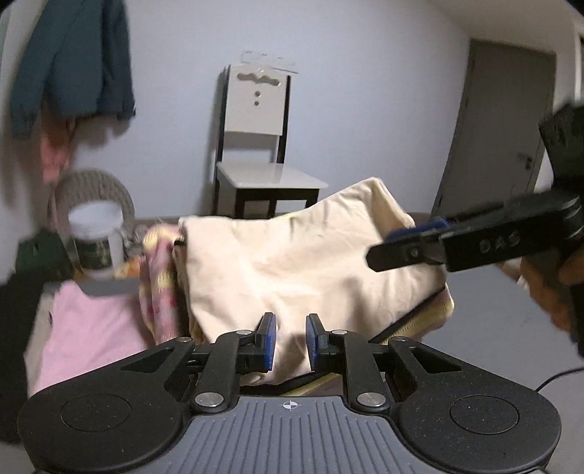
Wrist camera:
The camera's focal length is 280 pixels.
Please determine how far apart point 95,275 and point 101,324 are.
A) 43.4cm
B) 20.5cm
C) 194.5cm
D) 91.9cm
D

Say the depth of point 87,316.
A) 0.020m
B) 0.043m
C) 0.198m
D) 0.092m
C

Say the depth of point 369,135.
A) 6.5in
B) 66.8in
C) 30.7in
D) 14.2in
B

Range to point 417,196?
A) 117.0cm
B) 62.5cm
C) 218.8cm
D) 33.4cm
C

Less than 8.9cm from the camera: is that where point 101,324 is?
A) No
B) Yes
A

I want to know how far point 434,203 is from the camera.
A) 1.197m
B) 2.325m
B

